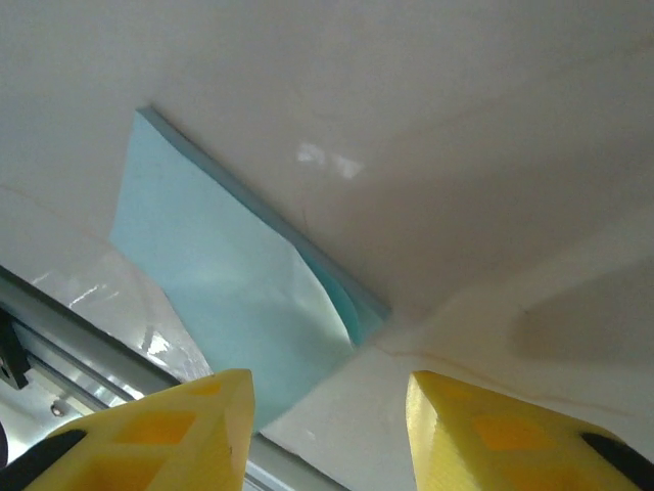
Depth estimate for pixel (596, 283), please. (Unit: inches) No need to be exact. Write numbers in words.
three inches
Work out how far pixel (80, 70) is from the camera's viewpoint. (Unit: inches) No need to be exact. Write numbers in words.
four inches
Give the depth of pixel (637, 427) relative to the camera. (Unit: inches) No need to be exact. Write numbers in words.
three inches
depth of pixel (60, 204)
(Unit: inches) No need to be exact. Write numbers in words.
five inches
Checking: how far is pixel (140, 37) from my camera right now? (Unit: inches) No need to be exact. Write numbers in words.
three inches
Looking at this photo, what's the depth of pixel (296, 301)? (Unit: inches) No need to be exact. Write numbers in words.
four inches
At what distance from the camera does pixel (28, 95) appear? (Unit: inches) No need to be exact. Write numbers in words.
five inches
